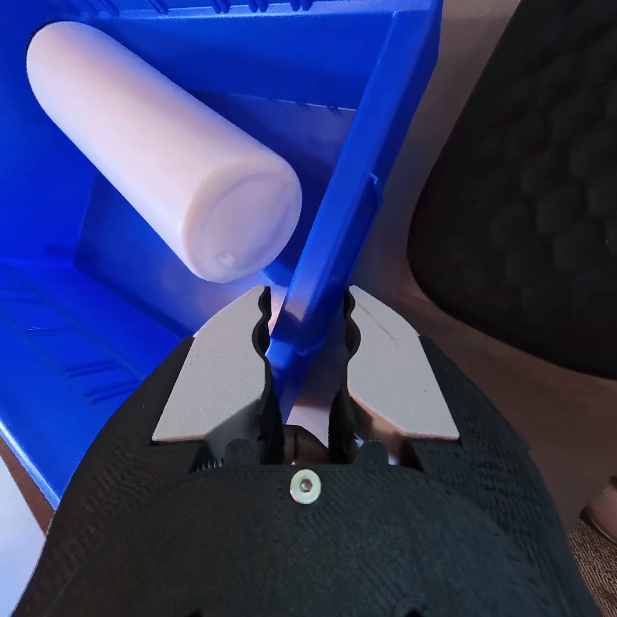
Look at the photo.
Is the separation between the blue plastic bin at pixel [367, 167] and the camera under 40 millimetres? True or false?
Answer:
false
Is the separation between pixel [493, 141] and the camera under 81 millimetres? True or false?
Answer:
false
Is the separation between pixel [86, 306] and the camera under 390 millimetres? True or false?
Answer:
true
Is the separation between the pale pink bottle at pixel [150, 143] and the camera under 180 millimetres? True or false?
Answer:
true
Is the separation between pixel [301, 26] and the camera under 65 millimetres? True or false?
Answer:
false
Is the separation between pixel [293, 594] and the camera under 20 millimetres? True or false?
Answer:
false
